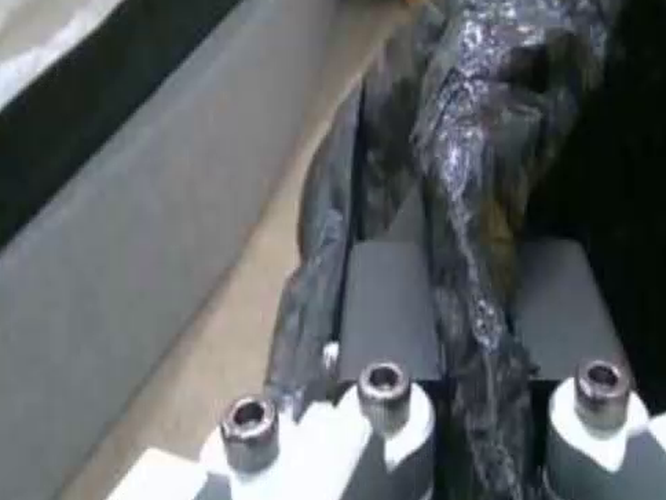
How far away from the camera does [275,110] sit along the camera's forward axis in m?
0.95

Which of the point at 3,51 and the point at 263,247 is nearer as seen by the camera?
the point at 3,51

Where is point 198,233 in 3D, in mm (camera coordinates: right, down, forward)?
(-150, -15, 781)

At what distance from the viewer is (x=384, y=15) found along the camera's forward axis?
4.421 feet

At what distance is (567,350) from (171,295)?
68.3cm

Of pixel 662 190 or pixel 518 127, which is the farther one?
pixel 662 190

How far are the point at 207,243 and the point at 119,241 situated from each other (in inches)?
5.33

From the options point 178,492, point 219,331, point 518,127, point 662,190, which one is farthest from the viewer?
point 219,331

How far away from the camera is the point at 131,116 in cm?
71.3

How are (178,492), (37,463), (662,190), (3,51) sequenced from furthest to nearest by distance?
(37,463)
(3,51)
(662,190)
(178,492)

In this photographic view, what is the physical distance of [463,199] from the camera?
0.10 metres

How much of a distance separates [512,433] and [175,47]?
745mm

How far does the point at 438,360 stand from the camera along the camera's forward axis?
99 mm

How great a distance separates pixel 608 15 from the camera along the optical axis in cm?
12.3

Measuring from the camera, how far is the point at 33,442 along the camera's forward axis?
0.61 metres

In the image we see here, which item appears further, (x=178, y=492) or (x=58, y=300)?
(x=58, y=300)

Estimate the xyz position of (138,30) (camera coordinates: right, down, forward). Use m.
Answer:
(-0.200, -0.171, 0.711)

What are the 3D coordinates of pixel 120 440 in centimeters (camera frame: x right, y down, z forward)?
(-20.4, 13.7, 67.6)

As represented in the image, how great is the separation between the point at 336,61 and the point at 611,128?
1.09 meters

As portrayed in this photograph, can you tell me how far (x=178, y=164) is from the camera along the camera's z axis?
2.453 feet

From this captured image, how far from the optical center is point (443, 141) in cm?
10.3

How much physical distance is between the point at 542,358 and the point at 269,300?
687 mm
